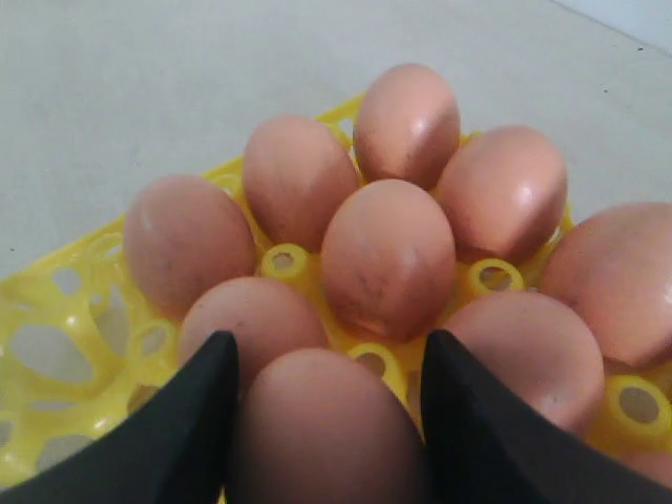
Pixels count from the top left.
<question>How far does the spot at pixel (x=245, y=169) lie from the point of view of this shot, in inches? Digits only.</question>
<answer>7.1</answer>
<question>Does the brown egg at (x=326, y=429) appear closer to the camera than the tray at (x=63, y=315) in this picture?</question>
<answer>Yes.</answer>
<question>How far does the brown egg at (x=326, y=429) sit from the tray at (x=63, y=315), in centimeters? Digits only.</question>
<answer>13.8</answer>
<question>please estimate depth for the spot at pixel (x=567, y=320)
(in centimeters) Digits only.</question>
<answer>11.9</answer>
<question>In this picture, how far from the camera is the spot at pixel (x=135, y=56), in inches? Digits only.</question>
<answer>14.8</answer>
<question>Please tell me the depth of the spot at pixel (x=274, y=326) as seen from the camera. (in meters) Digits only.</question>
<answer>0.128</answer>
